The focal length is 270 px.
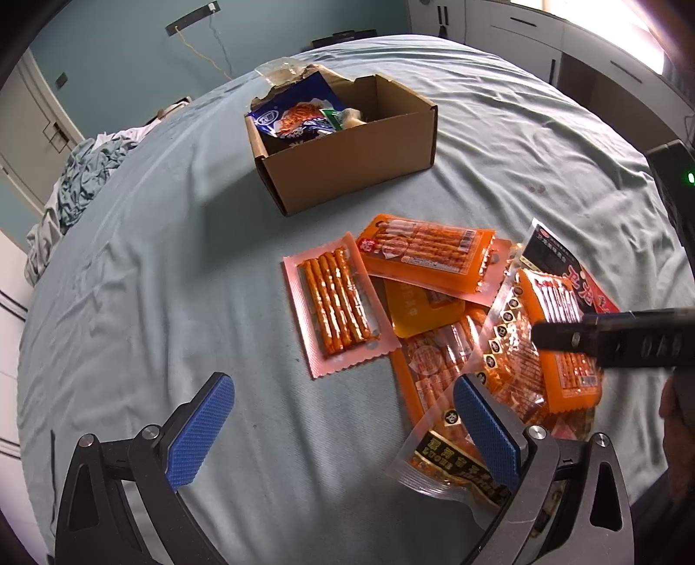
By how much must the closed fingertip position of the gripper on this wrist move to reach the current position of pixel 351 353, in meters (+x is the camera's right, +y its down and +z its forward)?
(0.005, 0.006, 0.058)

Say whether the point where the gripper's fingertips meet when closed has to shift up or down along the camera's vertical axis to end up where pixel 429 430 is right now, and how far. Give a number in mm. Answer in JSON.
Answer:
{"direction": "down", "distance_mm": 40}

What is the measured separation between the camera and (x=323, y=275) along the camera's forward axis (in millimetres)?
218

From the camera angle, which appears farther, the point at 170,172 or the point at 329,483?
the point at 170,172

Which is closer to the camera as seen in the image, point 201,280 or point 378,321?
point 378,321

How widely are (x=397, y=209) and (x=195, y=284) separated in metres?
0.214

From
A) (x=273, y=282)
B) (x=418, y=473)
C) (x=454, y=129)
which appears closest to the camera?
(x=418, y=473)

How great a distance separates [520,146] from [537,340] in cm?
28.3

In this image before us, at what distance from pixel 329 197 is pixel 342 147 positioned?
2.27 inches

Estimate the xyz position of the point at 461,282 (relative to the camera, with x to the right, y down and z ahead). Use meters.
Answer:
(0.076, -0.009, 0.162)

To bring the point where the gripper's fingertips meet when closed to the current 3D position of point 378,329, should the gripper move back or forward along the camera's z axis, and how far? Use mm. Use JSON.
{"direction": "forward", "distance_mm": 62}

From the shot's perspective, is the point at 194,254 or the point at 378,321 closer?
the point at 378,321

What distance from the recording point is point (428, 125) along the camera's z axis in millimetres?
208

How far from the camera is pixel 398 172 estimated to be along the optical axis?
0.826 feet

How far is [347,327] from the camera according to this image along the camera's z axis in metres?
0.196

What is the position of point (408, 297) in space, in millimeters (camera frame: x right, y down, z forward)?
(47, 1, 194)

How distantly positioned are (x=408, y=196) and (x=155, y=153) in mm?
622

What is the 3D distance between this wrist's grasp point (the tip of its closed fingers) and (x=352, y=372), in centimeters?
5.6

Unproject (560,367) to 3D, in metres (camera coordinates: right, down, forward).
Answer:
(0.137, 0.045, 0.125)

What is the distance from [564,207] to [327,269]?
27.2 cm

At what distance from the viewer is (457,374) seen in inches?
6.27

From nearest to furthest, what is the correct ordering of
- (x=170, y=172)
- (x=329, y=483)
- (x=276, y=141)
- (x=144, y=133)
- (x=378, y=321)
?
(x=329, y=483), (x=378, y=321), (x=276, y=141), (x=170, y=172), (x=144, y=133)

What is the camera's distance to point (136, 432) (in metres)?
0.181

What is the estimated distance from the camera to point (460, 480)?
114mm

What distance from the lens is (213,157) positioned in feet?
1.165

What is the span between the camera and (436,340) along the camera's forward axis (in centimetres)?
17.5

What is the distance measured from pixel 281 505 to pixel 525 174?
40.0 cm
